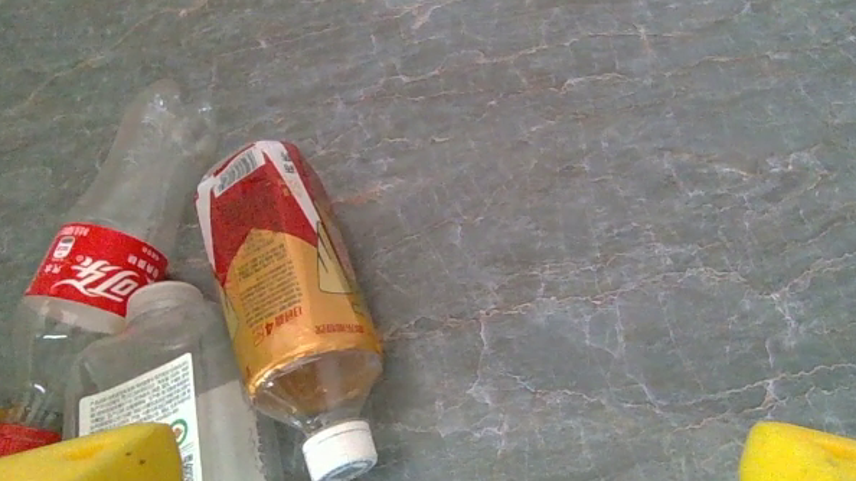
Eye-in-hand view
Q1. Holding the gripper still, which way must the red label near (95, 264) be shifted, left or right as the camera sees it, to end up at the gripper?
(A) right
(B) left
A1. A

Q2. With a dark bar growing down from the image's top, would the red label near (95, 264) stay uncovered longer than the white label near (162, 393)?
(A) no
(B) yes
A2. A

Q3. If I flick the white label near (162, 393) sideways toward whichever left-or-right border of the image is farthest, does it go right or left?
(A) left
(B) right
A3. B

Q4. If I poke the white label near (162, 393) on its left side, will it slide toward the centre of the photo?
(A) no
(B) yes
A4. B

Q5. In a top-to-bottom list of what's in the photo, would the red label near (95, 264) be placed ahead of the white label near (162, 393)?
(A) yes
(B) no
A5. A

